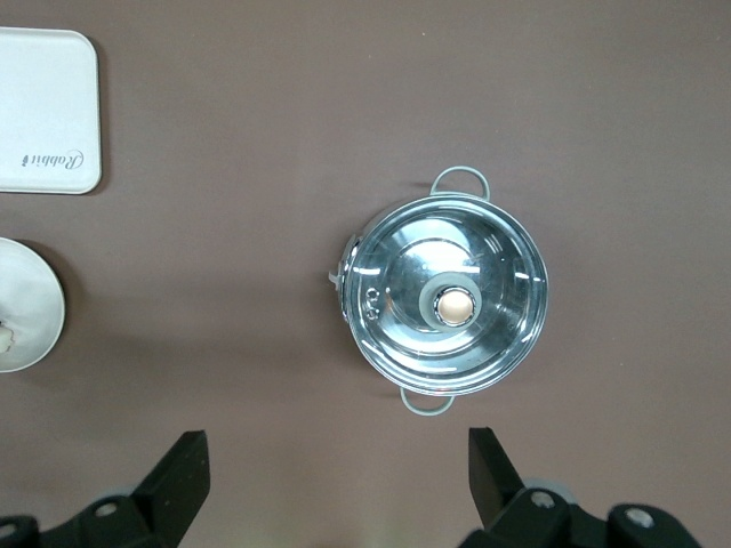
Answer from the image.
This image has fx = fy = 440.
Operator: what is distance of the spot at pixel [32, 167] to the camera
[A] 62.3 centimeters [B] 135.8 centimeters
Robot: [A]
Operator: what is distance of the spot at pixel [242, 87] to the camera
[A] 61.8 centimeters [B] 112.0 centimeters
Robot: [A]
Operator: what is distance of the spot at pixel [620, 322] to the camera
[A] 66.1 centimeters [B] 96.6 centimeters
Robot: [A]
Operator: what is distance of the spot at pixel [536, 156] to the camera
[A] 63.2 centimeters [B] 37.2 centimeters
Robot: [A]
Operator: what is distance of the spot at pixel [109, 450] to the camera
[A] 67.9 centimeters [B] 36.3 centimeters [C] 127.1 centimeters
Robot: [A]
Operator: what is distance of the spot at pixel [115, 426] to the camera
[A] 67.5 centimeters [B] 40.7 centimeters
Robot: [A]
